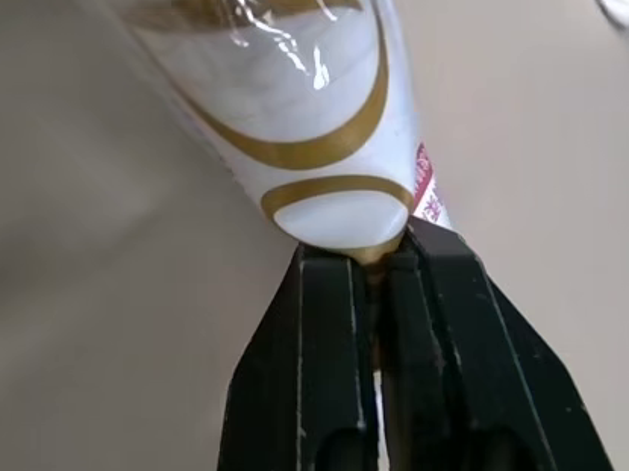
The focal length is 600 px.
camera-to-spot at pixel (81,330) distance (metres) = 0.100
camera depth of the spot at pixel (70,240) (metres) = 0.102
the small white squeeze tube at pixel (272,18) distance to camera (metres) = 0.059
